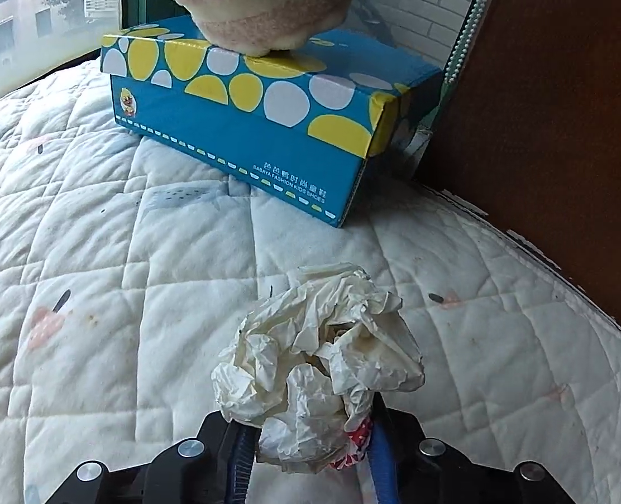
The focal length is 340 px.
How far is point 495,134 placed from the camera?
212 millimetres

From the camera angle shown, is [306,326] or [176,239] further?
[176,239]

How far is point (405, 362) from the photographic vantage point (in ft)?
0.282

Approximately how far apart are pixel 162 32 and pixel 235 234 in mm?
157

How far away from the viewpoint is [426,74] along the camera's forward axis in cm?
20.4

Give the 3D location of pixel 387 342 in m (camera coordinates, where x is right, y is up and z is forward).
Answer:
(0.020, -0.023, 0.086)

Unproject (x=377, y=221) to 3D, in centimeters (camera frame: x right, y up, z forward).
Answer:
(4.4, 2.0, 22.1)

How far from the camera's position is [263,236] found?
198mm

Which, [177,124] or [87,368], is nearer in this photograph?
[87,368]

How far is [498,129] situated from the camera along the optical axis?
0.683 ft

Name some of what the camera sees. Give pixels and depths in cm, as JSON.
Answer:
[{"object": "blue box", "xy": [253, 114], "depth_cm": 17.6}]

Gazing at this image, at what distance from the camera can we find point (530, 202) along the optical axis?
223 millimetres

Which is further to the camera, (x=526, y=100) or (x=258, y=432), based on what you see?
(x=526, y=100)

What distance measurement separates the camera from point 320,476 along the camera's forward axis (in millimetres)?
119

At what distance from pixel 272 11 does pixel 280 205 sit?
11.9cm

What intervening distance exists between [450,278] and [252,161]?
0.142 meters

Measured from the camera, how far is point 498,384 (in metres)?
0.159

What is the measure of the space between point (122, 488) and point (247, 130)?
0.180 metres
